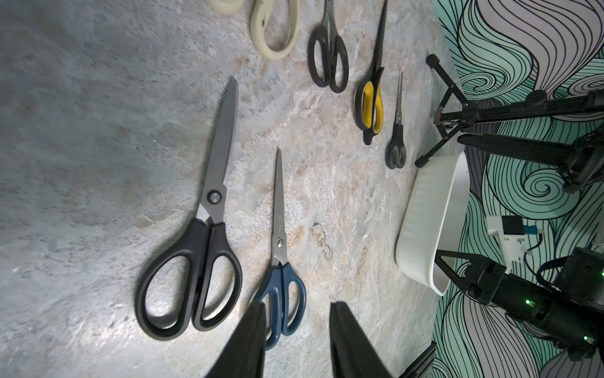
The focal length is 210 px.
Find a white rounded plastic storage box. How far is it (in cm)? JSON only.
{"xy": [435, 215], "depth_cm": 36.6}
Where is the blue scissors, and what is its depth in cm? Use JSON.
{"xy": [280, 276], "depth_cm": 19.8}
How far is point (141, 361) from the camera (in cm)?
13.7
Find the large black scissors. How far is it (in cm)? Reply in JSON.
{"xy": [202, 244], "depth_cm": 14.6}
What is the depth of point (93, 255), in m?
0.117
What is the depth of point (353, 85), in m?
0.257
